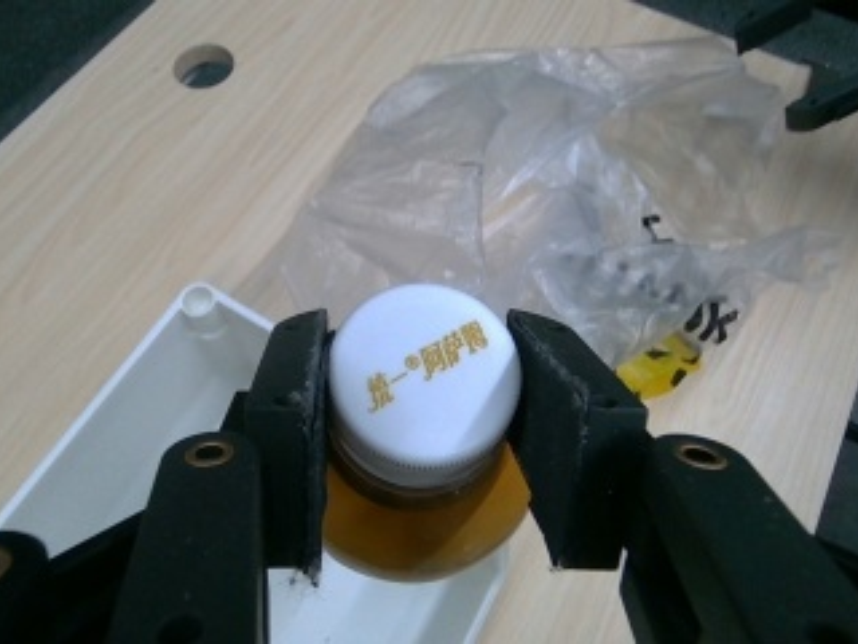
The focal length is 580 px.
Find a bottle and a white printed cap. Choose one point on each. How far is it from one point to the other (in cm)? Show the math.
Bottle: pixel (427, 489), depth ~ 9.3 cm
White printed cap: pixel (424, 368), depth ~ 9.2 cm
Offset across the image ~ 1.9 cm
Depth offset = 9.3 - 9.2 = 0.1 cm
Straight-line distance = sqrt(offset across the image**2 + depth offset**2) = sqrt(1.9**2 + 0.1**2) = 1.9 cm
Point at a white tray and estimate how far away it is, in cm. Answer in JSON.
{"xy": [159, 403], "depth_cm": 32.0}
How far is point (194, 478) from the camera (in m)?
0.065
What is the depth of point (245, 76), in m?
0.466
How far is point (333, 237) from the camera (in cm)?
29.3
